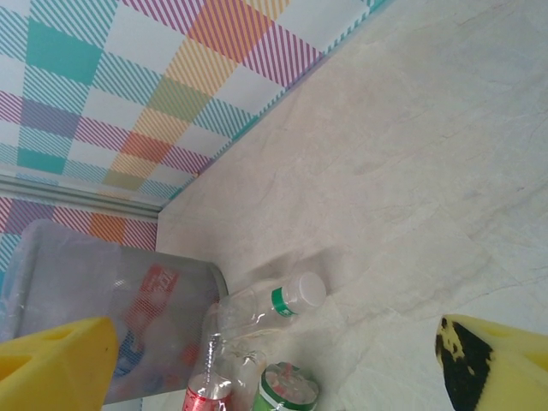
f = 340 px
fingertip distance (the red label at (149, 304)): 43 centimetres
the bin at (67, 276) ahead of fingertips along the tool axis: 26 centimetres
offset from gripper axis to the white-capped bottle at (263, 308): left: 1 centimetre / down: 20 centimetres
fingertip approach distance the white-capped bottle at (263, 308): 23 centimetres
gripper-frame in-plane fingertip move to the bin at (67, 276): left: 25 centimetres; down: 18 centimetres
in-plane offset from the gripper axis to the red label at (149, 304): left: 17 centimetres; down: 26 centimetres
